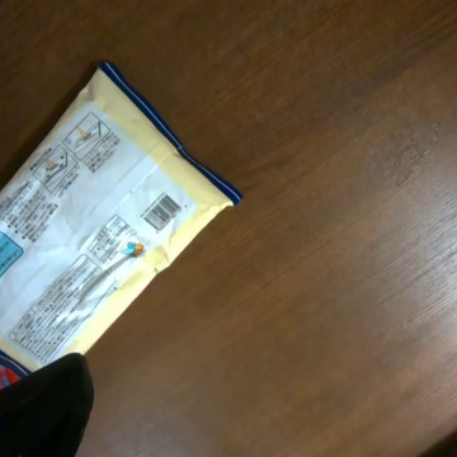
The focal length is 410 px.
Would a small rightward shift of the gripper, as seen by the wrist camera, take it away from or toward the printed barcode?
away from
Where would you grab the bag at column 109, row 198, its right or left side, to pull it in toward the middle of the image?
right
Would nudging the camera leftward bring the bag at column 109, row 198 closer to the middle of the view?
yes
